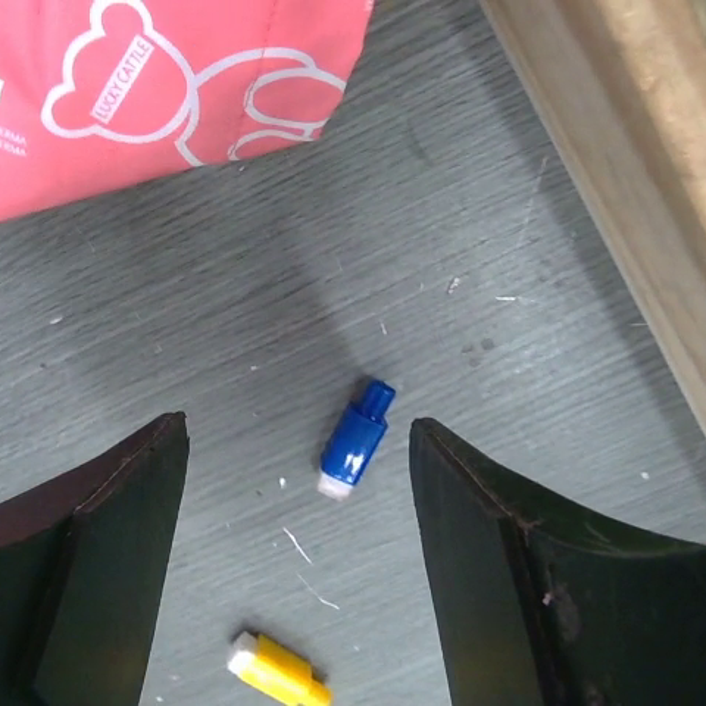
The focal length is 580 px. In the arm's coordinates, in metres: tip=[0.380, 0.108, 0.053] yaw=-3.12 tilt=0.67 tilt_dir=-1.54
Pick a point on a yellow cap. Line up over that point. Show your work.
Yellow cap: at (259, 661)
Going straight down, the gripper lands at: (300, 389)
Offset right in the picture ~ -0.015 m
Offset up in the picture ~ -0.097 m
Picture right, in the arm's axes = (cos(yaw), sin(yaw)) = (cos(-3.12), sin(-3.12)) = (-1.000, -0.022)
Picture up, in the arm's axes = (-sin(yaw), cos(yaw)) = (0.022, -1.000)
Move = offset right * picture right + offset up * picture up = -0.015 * (-1.000, -0.022) + (-0.097) * (0.022, -1.000) = (0.013, 0.097) m
New position = tip + move = (0.380, 0.108) + (0.013, 0.097) = (0.393, 0.205) m
Distance to move = sqrt(0.013**2 + 0.097**2) = 0.098 m
Already lined up (within 0.02 m)? 0.098 >= 0.02, so no
